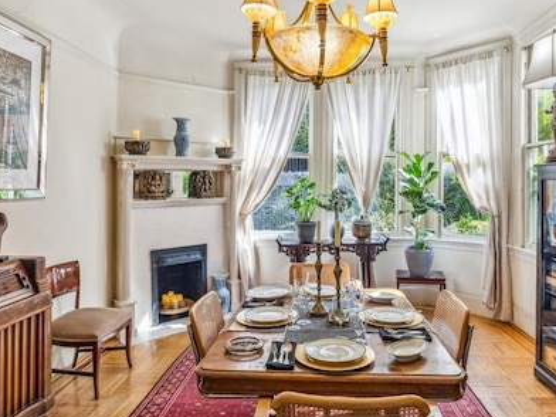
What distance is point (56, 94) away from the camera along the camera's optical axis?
3.21 metres

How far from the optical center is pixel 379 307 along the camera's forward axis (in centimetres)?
239

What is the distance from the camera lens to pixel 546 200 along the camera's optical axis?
2969 mm

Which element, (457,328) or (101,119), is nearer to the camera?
(457,328)

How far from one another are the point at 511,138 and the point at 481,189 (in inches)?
22.3

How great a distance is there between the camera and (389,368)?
163cm

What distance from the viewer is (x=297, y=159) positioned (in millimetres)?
5022

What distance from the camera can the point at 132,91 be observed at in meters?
4.24

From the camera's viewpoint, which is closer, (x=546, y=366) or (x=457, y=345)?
(x=457, y=345)

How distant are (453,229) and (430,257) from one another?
21.8 inches

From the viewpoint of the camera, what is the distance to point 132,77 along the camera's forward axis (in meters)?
4.23

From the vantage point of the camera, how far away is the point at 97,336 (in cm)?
296

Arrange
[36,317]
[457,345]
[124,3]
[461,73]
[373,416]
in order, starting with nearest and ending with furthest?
[373,416], [457,345], [36,317], [124,3], [461,73]

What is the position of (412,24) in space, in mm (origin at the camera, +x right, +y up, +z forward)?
(1270, 1736, 3973)

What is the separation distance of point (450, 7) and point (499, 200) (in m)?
1.86

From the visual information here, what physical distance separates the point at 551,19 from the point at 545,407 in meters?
2.93

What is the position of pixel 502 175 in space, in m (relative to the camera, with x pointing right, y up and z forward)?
(2.18, 0.33, 4.10)

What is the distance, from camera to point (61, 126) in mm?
3297

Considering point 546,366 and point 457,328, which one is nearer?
point 457,328

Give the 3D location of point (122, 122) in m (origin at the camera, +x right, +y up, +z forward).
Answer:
(-1.45, 0.82, 4.21)

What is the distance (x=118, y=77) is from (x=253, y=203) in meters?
1.83

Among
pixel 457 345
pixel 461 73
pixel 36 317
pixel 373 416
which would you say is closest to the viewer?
pixel 373 416

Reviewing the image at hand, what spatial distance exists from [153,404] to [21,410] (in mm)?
713
